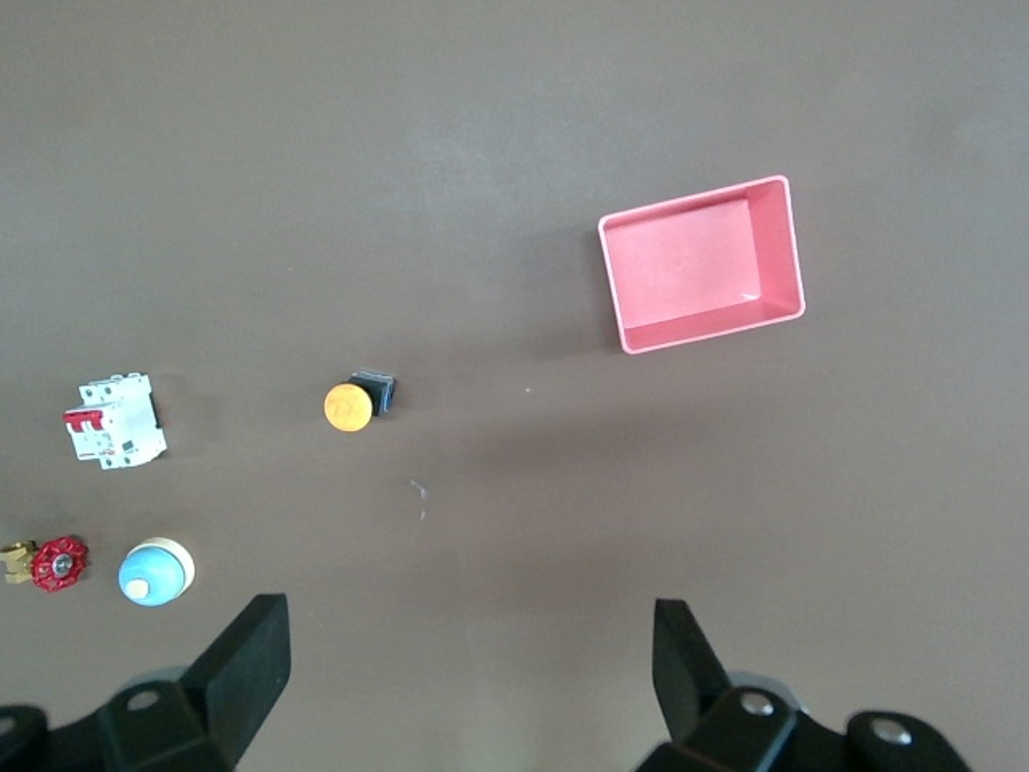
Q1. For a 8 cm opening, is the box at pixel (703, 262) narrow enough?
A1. no

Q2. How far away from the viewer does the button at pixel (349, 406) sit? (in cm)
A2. 49.8 cm

